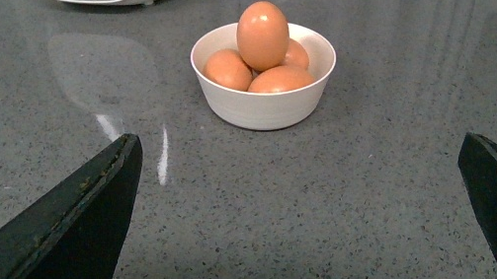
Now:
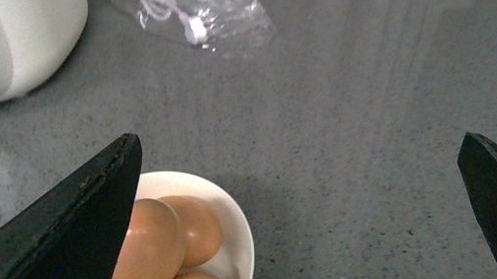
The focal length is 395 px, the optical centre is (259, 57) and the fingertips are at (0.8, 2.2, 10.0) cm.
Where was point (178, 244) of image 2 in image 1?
[284, 37]
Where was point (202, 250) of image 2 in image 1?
[295, 63]
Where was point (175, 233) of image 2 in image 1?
[283, 28]
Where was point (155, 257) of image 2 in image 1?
[270, 37]
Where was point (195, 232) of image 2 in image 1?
[291, 54]
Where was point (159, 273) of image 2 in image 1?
[271, 48]
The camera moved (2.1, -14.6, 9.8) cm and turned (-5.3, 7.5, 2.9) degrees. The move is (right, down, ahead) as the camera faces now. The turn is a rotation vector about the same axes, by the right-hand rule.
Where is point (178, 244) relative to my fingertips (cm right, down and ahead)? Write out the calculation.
Same point in image 1: (284, 37)
Lens distortion: small
Without the rotation = (284, 37) rotated by (5.3, -7.5, -2.9) degrees = (230, 0)
Parallax in y = 0 − 244 = -244 px
Pixels from centre = 0 − 57 = -57 px
Depth = (focal length × move down − pixels from centre × move ahead) ÷ parallax = (395 × (-14.6) − (-57) × 9.8) ÷ (-244) = (-5767 − (-558.6)) ÷ (-244) = -5208.4 ÷ (-244) = 21.3 cm
Right of the camera = (x − centre x) × depth ÷ focal length = (178 − 259) × 21.3 ÷ 395 = -4.4 cm
Down from the camera = (y − centre y) × depth ÷ focal length = (244 − 57) × 21.3 ÷ 395 = 10.1 cm
From the fingertips = (right, down, depth) − fingertips = (-4.4, 10.1, 21.3) − (0.8, 2.2, 10.0) = (-5.2, 7.9, 11.3) cm
If I closed now, would that point be between the fingertips? no
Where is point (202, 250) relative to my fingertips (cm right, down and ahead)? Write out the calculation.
Same point in image 1: (295, 63)
Lens distortion: small
Without the rotation = (295, 63) rotated by (5.3, -7.5, -2.9) degrees = (243, 26)
Parallax in y = 26 − 250 = -224 px
Pixels from centre = 26 − 57 = -31 px
Depth = (focal length × move down − pixels from centre × move ahead) ÷ parallax = (395 × (-14.6) − (-31) × 9.8) ÷ (-224) = (-5767 − (-303.8)) ÷ (-224) = -5463.2 ÷ (-224) = 24.4 cm
Right of the camera ≈ -3.6 cm
Down from the camera ≈ 12.1 cm
From the fingertips = (right, down, depth) − fingertips = (-3.6, 12.1, 24.4) − (0.8, 2.2, 10.0) = (-4.4, 9.9, 14.4) cm
If I closed now, would that point be between the fingertips? no
